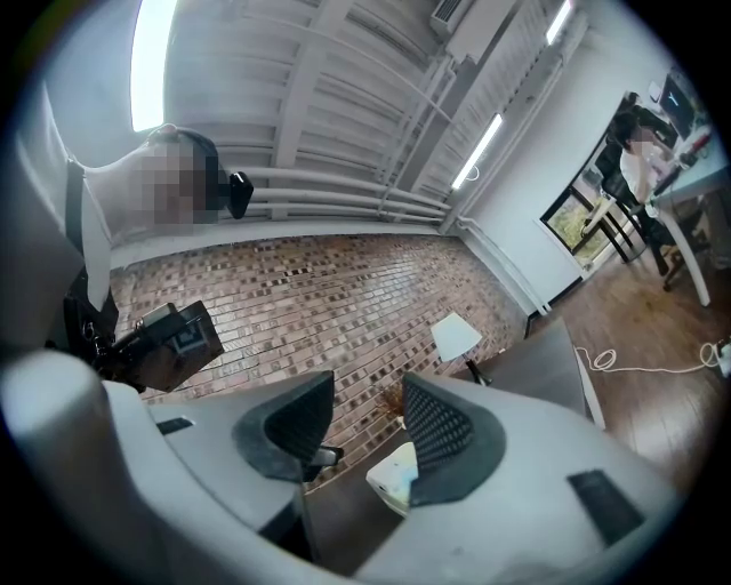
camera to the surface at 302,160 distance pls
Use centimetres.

The surface at 302,160 sits about 143.5 centimetres away.

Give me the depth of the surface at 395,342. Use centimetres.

Roughly 121.3 centimetres from the viewpoint.

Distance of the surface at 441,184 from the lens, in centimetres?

I'd estimate 276.9 centimetres.

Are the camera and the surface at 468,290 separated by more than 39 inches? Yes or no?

Yes.

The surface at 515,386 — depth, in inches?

Somewhere near 17.7 inches.

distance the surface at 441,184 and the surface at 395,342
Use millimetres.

~3052 millimetres

